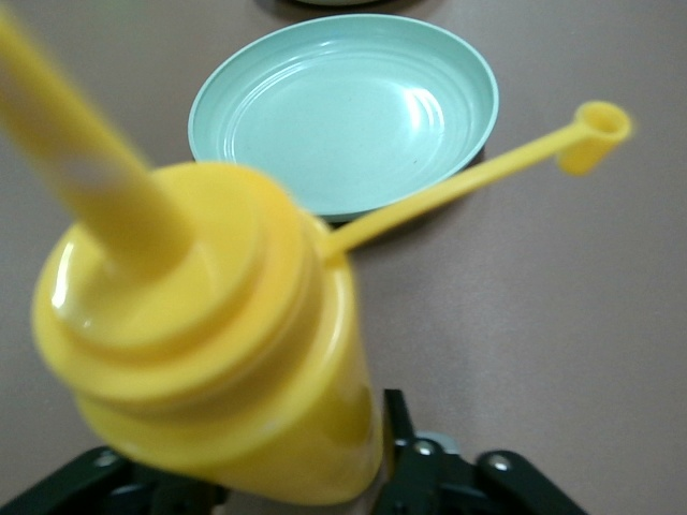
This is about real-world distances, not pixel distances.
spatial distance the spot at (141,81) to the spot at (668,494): 0.427 m.
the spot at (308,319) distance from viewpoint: 0.058 m.
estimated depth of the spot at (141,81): 0.349 m.
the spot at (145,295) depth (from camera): 0.052 m.
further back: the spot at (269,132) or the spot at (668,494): The spot at (269,132).
